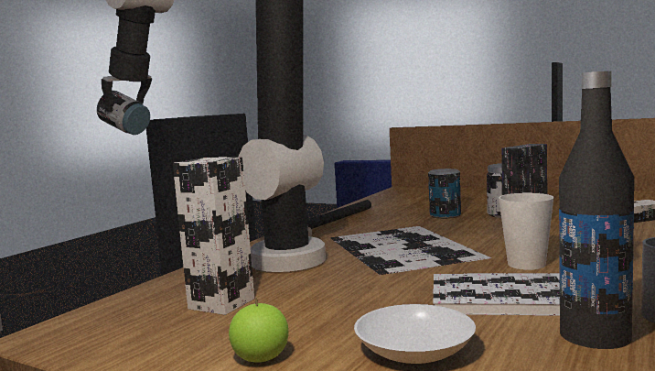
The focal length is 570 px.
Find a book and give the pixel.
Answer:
(499, 293)

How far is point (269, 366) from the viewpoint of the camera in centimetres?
63.6

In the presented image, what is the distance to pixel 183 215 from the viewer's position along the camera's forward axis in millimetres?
812

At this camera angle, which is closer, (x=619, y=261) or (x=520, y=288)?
(x=619, y=261)

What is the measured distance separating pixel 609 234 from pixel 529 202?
286 mm

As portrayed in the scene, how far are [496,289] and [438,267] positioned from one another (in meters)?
0.17

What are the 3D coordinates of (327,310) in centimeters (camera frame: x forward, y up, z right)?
(79.9, -17.5, 0.0)

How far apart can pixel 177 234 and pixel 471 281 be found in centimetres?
185.4

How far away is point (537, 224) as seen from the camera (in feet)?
2.96

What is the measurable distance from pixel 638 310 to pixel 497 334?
0.659ft

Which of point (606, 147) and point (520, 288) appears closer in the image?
point (606, 147)

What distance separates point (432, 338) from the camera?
674 millimetres

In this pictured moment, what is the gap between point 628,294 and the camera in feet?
2.05

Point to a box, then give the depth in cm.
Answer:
[214,234], 78.9 cm

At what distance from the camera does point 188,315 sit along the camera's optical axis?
812 mm

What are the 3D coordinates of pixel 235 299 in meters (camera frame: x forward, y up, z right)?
(0.823, -0.164, -0.133)

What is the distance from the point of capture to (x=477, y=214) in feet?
4.47

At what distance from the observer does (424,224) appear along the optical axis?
50.84 inches

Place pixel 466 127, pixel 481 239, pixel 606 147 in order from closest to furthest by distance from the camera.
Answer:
pixel 606 147, pixel 481 239, pixel 466 127
